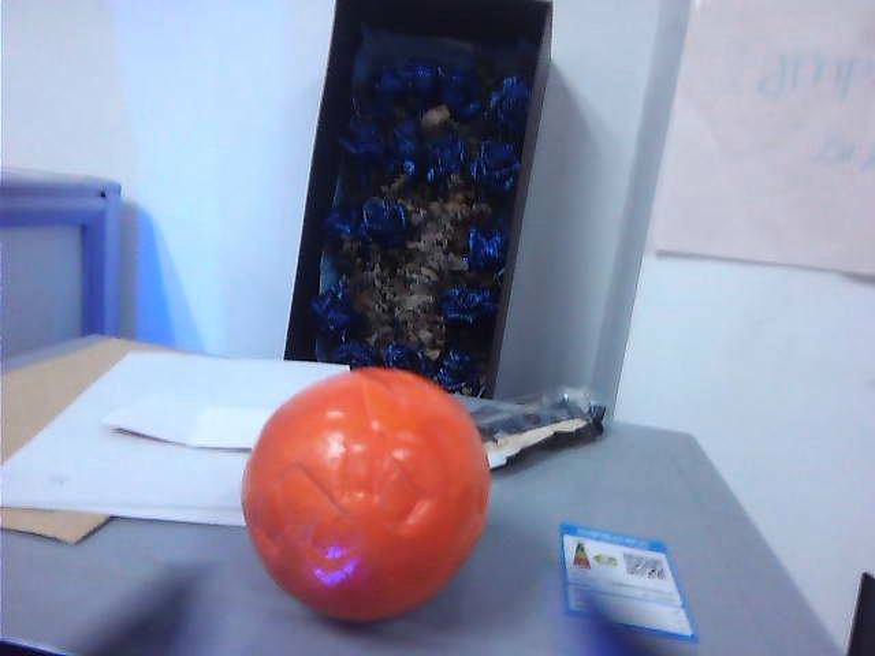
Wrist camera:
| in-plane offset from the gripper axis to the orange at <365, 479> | left by 0.014 metres / down by 0.041 metres |
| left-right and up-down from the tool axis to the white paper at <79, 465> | left by 0.148 metres / down by 0.106 metres |
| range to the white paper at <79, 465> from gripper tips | 0.223 metres |
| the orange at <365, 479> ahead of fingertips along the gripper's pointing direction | 0.059 metres |
